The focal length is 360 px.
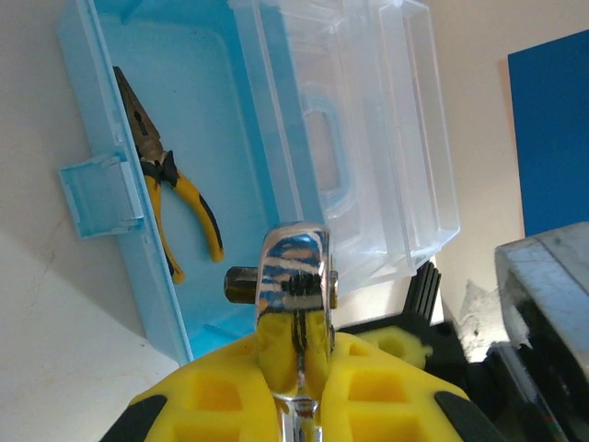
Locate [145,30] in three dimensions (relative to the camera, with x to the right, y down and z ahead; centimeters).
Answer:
(-11.5, -14.6, 27.6)

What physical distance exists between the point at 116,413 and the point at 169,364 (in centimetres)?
4.7

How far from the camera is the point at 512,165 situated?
1.974 feet

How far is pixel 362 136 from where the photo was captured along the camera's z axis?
47.4cm

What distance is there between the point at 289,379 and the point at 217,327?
24.4 centimetres

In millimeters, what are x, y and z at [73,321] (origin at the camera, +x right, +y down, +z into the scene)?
(-146, 67, 236)

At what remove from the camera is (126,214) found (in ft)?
0.669

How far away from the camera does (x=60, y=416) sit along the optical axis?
229 mm

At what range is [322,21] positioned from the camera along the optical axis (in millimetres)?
436

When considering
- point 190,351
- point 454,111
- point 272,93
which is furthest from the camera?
point 454,111

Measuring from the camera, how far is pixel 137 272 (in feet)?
0.778

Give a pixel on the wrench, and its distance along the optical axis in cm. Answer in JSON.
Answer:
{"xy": [294, 262], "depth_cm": 7.5}

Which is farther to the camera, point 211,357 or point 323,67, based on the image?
point 323,67

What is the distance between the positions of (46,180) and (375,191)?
14.62 inches

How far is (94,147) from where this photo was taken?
0.783ft

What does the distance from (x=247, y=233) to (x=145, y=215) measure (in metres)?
0.142

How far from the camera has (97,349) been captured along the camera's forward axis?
246 mm

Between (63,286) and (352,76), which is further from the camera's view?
(352,76)
